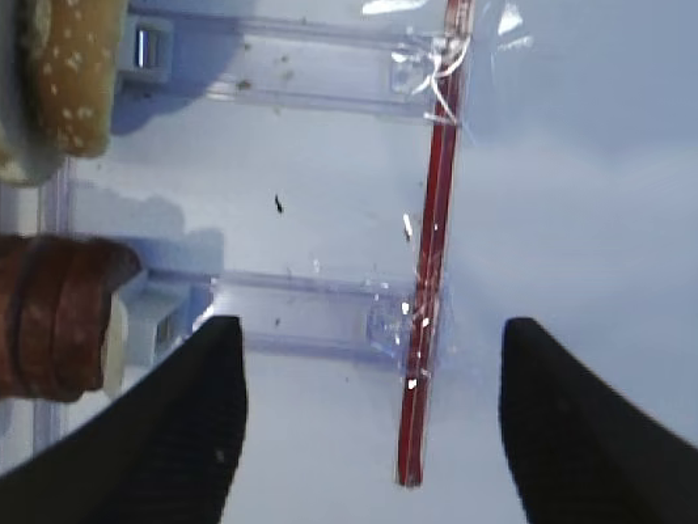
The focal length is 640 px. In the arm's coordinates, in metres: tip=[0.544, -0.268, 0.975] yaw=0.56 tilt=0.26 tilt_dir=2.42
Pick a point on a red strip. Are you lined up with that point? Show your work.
Red strip: at (413, 429)
Going straight down, the gripper lands at: (398, 216)
Gap right in the picture ≈ 0.007 m
Gap up in the picture ≈ -0.098 m
Picture right, in the arm's axes = (cos(yaw), sin(yaw)) = (cos(0.56), sin(0.56)) = (0.847, 0.531)
Picture up, in the arm's axes = (-sin(yaw), cos(yaw)) = (-0.531, 0.847)
Move = gap right · picture right + gap up · picture up = 0.007 · (0.847, 0.531) + (-0.098) · (-0.531, 0.847) = (0.058, -0.079) m
Goal = tip + move = (0.544, -0.268) + (0.058, -0.079) = (0.602, -0.347) m
Distance to move = √(0.058² + (-0.079)²) = 0.098 m
Lined up (within 0.02 m)? 0.098 ≥ 0.02, so no
